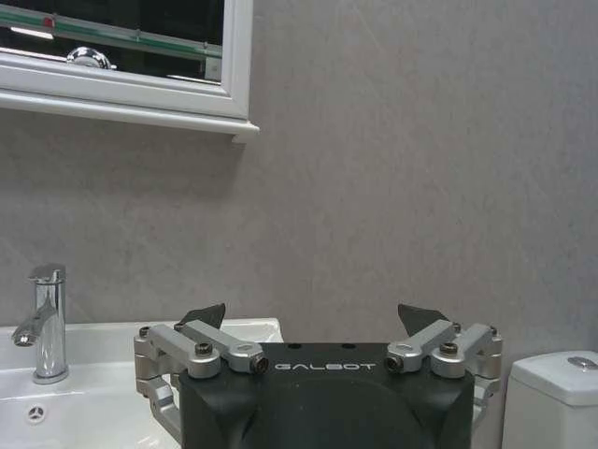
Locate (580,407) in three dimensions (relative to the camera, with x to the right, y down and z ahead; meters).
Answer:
(0.673, 0.424, 0.859)

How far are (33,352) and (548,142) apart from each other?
130.0cm

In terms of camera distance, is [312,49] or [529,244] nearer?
[312,49]

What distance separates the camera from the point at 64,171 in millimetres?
656

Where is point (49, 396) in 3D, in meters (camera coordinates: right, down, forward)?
(-0.384, 0.263, 0.566)

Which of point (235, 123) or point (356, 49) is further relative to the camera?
point (356, 49)

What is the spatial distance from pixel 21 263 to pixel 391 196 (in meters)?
0.763

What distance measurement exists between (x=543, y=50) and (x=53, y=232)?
125.0 cm

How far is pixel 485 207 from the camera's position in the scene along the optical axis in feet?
3.138

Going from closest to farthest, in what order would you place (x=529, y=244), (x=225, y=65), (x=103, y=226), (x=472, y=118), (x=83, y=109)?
(x=83, y=109)
(x=225, y=65)
(x=103, y=226)
(x=472, y=118)
(x=529, y=244)

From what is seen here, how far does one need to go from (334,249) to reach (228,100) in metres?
0.394

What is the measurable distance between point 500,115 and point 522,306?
0.529m

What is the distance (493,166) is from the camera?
0.956 m

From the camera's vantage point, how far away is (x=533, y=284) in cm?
102.6

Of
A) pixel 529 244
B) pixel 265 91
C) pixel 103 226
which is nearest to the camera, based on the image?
pixel 103 226

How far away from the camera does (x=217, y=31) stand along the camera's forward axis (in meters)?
0.644

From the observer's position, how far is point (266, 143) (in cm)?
76.8

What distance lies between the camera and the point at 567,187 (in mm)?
1040

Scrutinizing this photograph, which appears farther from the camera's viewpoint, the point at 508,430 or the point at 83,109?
the point at 508,430

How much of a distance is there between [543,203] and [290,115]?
764 mm

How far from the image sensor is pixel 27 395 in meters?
0.565

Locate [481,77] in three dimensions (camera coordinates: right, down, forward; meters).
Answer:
(0.474, -0.383, 0.924)

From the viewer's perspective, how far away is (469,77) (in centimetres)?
91.3
